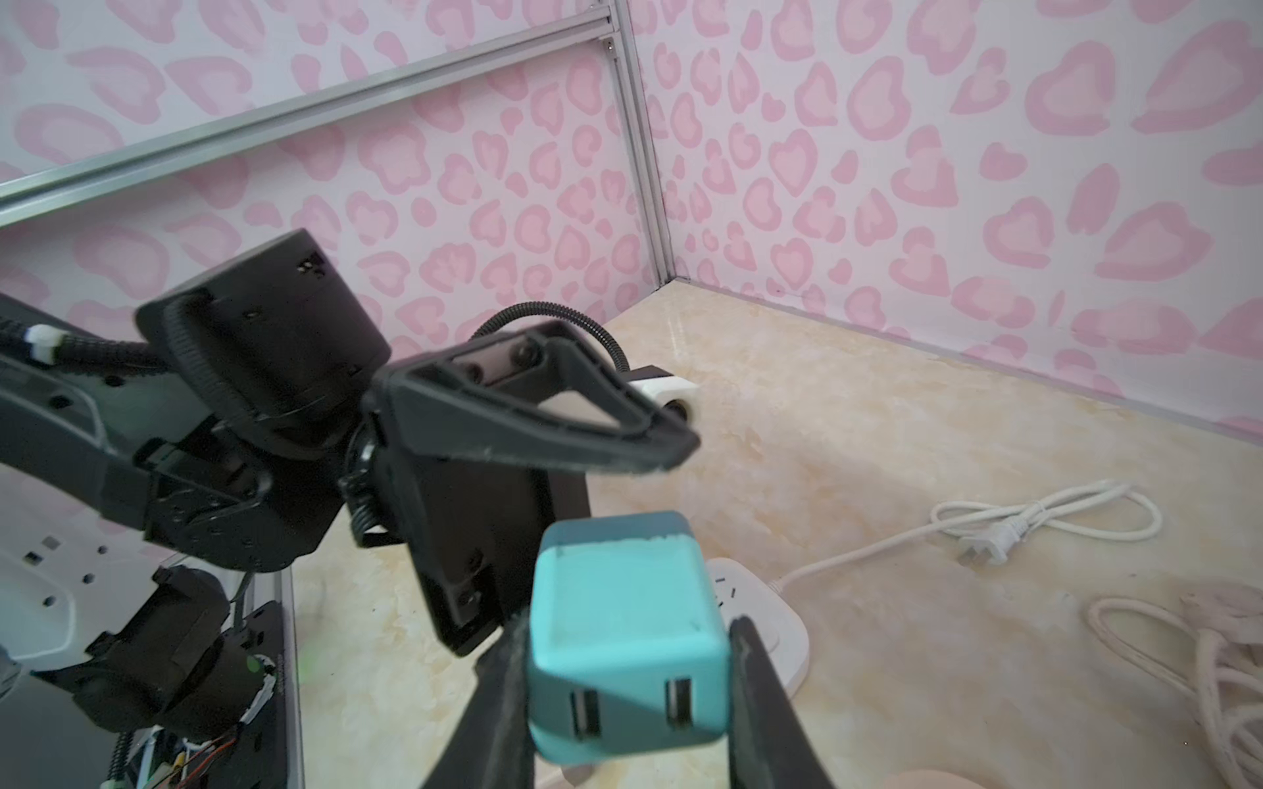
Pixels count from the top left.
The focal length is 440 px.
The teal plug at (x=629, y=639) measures 4 centimetres across.
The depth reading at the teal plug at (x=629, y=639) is 8 centimetres.
